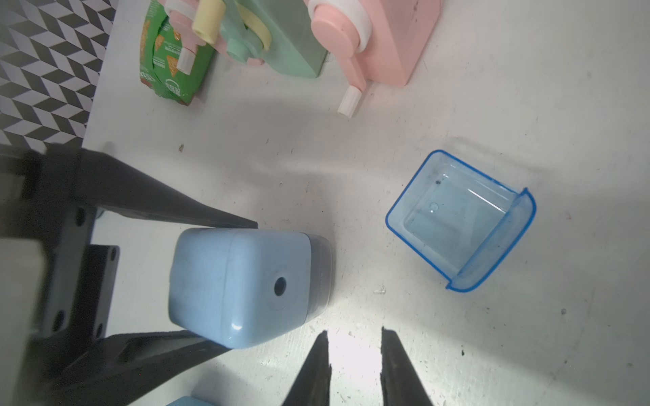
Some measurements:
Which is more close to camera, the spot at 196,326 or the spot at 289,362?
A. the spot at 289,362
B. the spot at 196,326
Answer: B.
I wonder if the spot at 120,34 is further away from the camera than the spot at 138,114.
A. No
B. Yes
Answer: B.
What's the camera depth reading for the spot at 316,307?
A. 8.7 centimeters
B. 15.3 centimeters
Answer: B.
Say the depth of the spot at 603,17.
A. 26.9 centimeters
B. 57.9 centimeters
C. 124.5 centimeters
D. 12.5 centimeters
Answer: D.
